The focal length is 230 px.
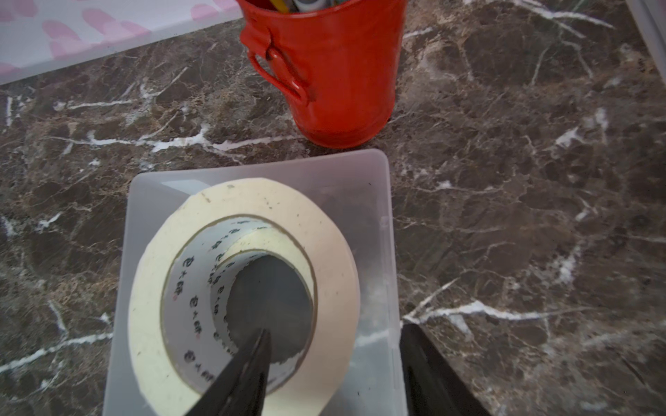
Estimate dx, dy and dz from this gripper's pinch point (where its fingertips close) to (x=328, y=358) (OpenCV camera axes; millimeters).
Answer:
(-1, 10, 6)

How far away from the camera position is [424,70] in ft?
0.673

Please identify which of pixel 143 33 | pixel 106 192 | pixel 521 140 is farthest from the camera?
pixel 143 33

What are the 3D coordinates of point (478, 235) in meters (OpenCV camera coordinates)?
(0.111, 0.019, 0.174)

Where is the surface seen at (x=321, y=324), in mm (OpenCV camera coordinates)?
(-4, 48, 104)

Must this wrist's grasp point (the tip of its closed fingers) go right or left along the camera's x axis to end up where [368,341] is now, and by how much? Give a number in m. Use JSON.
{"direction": "right", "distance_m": 0.028}

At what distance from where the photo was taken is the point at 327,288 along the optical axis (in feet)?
0.350

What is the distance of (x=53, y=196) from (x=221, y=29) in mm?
236

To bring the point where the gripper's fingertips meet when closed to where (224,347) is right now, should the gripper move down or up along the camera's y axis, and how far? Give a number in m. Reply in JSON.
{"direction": "down", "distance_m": 0.028}

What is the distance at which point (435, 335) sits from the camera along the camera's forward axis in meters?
0.165

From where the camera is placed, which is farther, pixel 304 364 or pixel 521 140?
pixel 521 140

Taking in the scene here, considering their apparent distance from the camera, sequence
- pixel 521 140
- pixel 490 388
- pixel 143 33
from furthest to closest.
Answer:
pixel 143 33 > pixel 521 140 > pixel 490 388

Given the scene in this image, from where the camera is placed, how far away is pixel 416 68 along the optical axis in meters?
0.206

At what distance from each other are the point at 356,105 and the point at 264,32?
7.0cm

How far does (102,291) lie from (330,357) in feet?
0.763

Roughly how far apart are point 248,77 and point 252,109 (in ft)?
0.112

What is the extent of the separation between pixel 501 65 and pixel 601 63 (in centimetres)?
7.2

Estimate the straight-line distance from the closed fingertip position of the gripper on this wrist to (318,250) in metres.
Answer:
0.036

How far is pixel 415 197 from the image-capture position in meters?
0.185

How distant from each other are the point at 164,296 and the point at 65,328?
187 mm

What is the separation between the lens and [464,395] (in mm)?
61

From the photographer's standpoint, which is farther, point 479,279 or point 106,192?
point 106,192

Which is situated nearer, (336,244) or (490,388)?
(336,244)

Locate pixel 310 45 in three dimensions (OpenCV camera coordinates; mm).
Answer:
(-9, -69, 106)

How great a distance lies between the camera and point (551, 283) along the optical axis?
0.529ft

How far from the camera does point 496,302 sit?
16.4 centimetres

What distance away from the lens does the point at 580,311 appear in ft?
0.512
